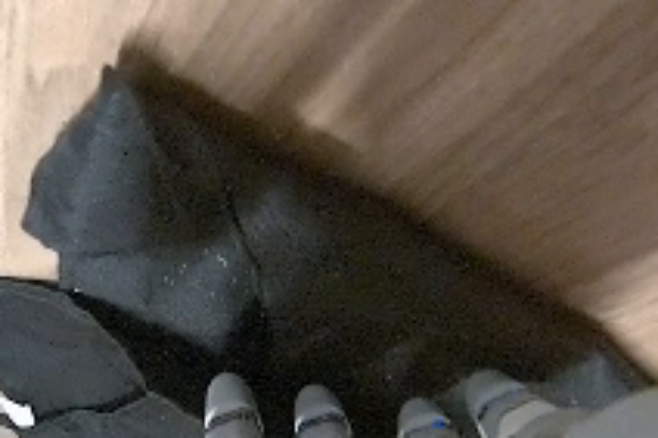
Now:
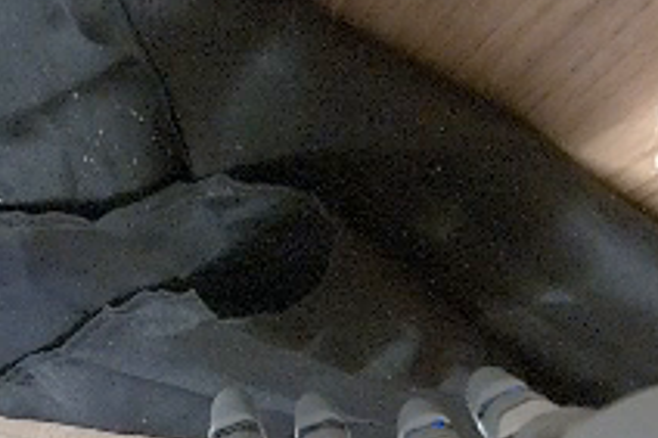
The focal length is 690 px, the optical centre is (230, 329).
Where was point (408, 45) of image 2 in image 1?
[491, 254]
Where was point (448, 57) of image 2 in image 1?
[529, 270]
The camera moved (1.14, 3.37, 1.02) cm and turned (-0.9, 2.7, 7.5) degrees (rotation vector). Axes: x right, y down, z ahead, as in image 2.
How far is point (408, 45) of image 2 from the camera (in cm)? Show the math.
In image 1: (491, 254)
Lens distortion: small, but non-square pixels can throw off triangulation
Depth by eye ≈ 16.1 cm
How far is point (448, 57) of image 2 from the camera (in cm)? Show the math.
In image 1: (529, 270)
Lens distortion: small, but non-square pixels can throw off triangulation
Depth by eye ≈ 16.2 cm
